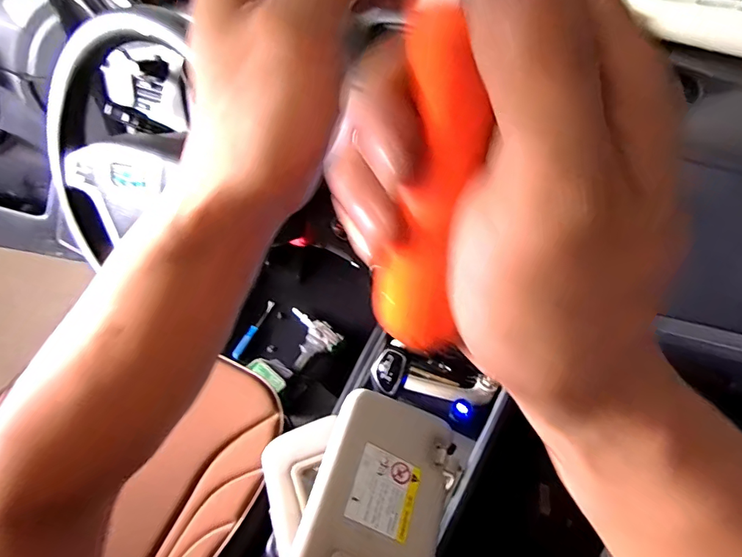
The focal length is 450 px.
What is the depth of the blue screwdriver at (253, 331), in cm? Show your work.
Opposite edges: (271, 300), (233, 359)
Actual size parallel to the image plane ~ 19.5 cm
Apparent size = sqrt((271 - 233)**2 + (359 - 300)**2) = 70 px
Depth = focal length * actual size / apparent size = 450 * 19.5 / 70 = 125.4 cm
